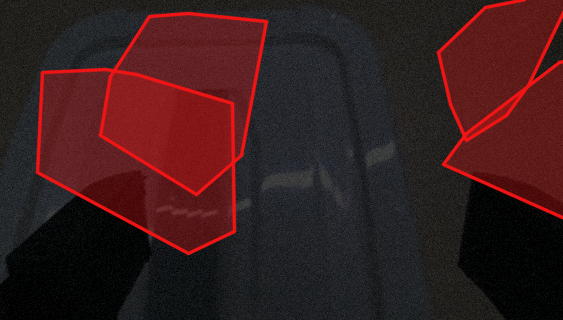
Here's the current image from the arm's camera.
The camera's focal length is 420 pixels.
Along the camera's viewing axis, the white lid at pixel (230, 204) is 0.175 m out.
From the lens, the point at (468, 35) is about 0.239 m away.
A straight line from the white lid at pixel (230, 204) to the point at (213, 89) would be 0.062 m long.
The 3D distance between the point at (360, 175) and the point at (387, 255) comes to 0.037 m.
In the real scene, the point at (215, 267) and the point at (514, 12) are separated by 0.227 m, point to point.
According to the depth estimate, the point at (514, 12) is 0.250 m from the camera.
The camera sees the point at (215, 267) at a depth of 0.157 m.
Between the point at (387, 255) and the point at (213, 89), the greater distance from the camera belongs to the point at (213, 89).
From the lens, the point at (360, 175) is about 0.182 m away.
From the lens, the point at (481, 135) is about 0.202 m away.
